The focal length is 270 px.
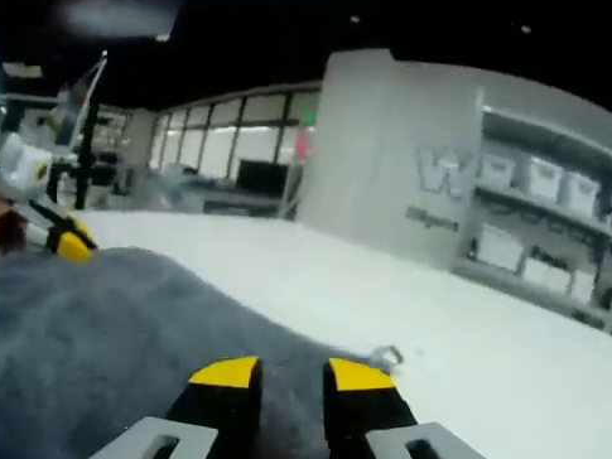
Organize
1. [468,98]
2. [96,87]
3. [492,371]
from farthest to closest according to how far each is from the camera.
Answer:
[468,98] > [96,87] > [492,371]

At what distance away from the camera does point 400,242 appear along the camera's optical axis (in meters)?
2.497

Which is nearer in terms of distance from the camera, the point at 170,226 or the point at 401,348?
the point at 401,348

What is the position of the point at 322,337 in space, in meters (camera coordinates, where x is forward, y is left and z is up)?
(0.266, -0.018, -0.113)

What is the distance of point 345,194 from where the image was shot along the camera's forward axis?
270.8 centimetres

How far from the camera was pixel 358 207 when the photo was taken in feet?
8.747

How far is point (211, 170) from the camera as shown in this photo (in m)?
4.750

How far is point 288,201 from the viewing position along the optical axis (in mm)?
2851

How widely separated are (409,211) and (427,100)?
1.156 meters

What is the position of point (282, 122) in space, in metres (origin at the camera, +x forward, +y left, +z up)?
(3.950, 0.352, 1.663)

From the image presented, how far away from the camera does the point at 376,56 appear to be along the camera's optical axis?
8.040 feet

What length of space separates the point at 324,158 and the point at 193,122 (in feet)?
12.244

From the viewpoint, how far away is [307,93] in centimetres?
371.1

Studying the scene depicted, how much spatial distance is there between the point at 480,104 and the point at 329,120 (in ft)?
5.277

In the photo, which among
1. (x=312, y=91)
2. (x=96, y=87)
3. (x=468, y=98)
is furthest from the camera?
(x=312, y=91)

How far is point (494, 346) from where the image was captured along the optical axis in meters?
0.294

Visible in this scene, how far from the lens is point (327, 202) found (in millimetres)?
2790

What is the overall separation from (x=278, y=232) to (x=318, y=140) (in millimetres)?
2174

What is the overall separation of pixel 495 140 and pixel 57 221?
2788 millimetres

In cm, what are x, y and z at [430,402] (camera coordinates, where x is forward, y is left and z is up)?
(17.6, -11.0, -14.6)

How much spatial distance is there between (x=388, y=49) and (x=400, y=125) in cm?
94.1

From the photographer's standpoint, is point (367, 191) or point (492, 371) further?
point (367, 191)

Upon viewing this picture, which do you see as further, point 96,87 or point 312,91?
point 312,91
